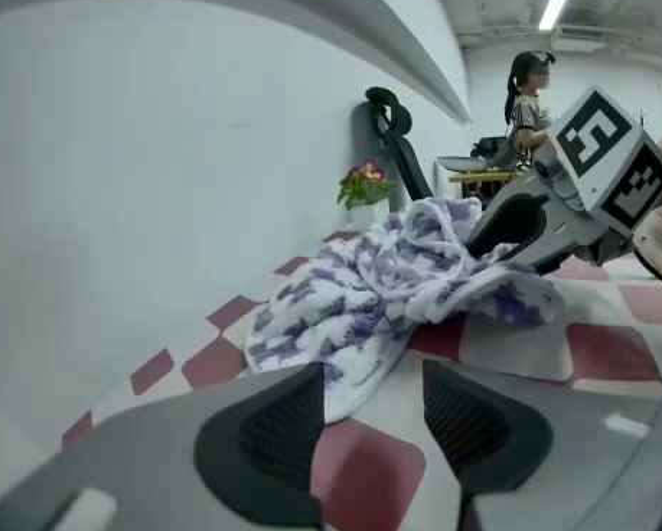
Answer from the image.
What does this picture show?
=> A robotic gripper holds a crumpled white and purple cloth on a red and white checkered surface, with a potted plant and a person in the background.
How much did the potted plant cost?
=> Can't tell from the photo.
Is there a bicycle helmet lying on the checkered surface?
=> No, there is no bicycle helmet there.
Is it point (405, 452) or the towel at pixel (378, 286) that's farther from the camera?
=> the towel at pixel (378, 286)
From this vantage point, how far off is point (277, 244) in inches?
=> about 21.9 inches
